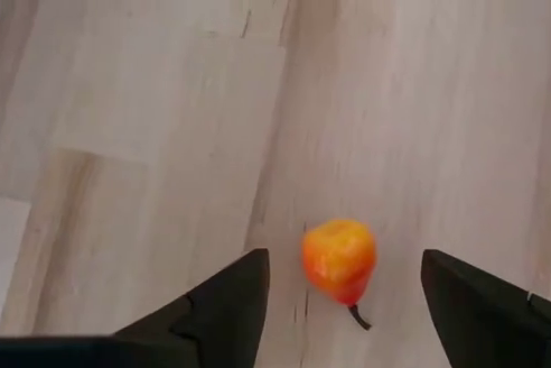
The tiny orange-red fruit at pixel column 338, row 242 lies ahead of the gripper tips, along the gripper axis, by twenty-five millimetres.
